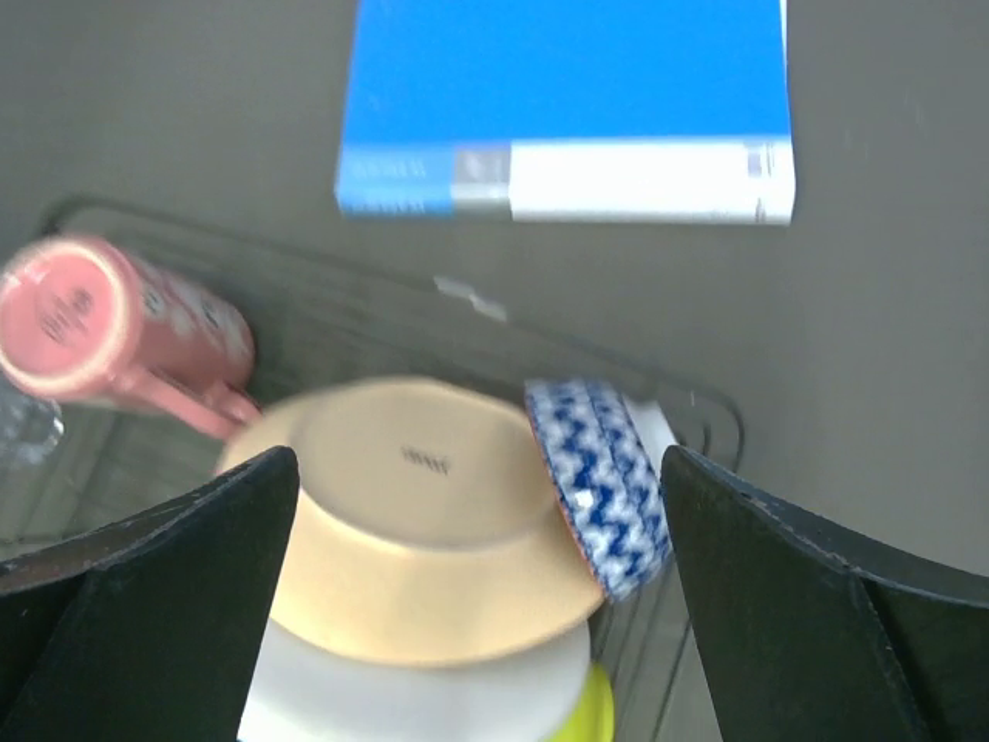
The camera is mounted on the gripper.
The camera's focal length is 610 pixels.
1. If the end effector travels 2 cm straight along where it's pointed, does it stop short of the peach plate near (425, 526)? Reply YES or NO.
YES
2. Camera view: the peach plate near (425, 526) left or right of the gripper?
Left
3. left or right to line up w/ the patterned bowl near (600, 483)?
Right
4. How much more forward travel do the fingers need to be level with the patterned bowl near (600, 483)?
5.1 cm
